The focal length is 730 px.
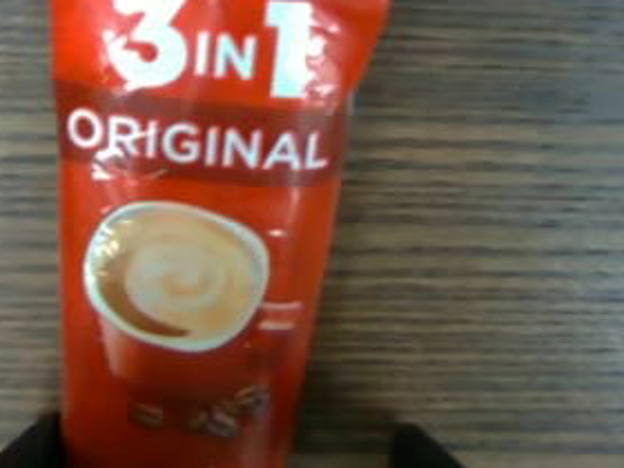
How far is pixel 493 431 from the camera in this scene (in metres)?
0.103

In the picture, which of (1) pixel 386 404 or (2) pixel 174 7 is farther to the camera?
(1) pixel 386 404

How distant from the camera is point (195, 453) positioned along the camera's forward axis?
7.8 centimetres

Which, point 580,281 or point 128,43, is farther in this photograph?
point 580,281

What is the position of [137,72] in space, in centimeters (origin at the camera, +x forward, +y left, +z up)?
(6.1, 1.5, 1.4)

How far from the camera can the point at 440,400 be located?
9.9 centimetres

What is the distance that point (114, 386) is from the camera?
2.93 inches

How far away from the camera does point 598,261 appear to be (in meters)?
0.092

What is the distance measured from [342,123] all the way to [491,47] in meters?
0.021

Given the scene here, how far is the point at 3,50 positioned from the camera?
71mm

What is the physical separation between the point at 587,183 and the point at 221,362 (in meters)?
0.047

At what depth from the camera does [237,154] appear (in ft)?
0.212

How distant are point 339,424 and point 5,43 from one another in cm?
6.3

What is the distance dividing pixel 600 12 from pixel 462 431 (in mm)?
56

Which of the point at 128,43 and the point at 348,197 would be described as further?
the point at 348,197

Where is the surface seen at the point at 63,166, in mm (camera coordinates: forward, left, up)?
(68, 24, 7)

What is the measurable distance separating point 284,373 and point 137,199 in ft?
0.083

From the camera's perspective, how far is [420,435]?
3.56 inches

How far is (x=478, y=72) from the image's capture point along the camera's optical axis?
0.079m

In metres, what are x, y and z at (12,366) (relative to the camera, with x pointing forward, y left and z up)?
(0.088, 0.038, -0.017)

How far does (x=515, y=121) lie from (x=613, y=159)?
0.013m
